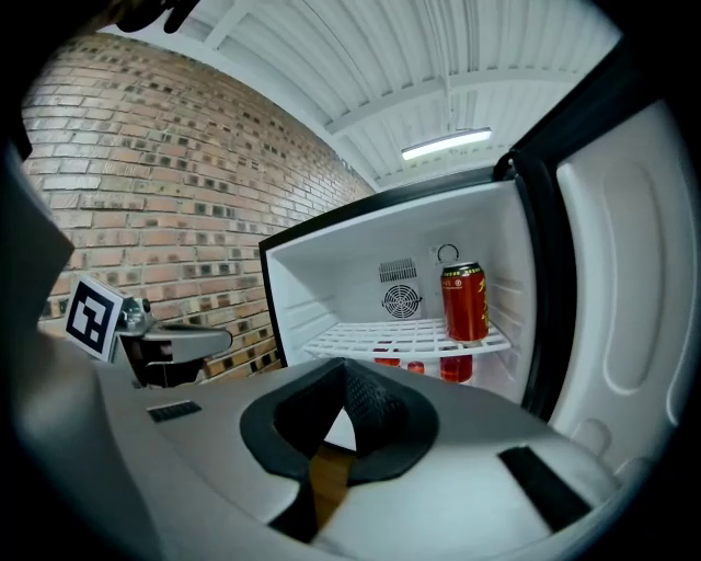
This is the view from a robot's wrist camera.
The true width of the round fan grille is 8.0 cm.
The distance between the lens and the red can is 19.7 cm.
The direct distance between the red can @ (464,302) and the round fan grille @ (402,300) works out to 17.8 cm.
